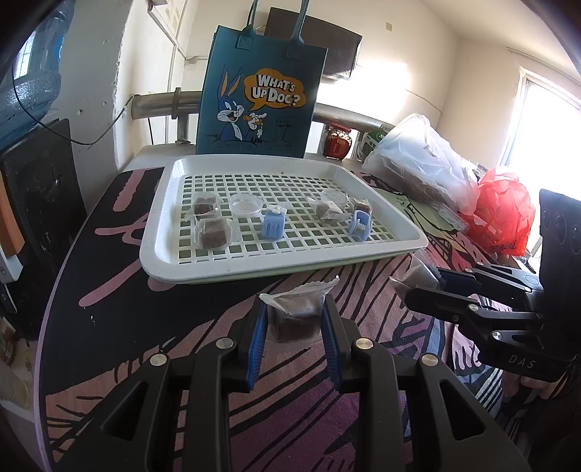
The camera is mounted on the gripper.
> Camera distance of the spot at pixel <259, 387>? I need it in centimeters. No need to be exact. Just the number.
12
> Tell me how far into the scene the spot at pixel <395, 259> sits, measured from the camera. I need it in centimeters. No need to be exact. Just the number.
26
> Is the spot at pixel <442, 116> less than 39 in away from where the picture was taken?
No.
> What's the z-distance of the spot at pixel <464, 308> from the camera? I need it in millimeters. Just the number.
103
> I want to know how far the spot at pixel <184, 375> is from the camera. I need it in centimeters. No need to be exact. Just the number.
6
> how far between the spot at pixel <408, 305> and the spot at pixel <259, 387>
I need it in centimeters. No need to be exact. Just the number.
11
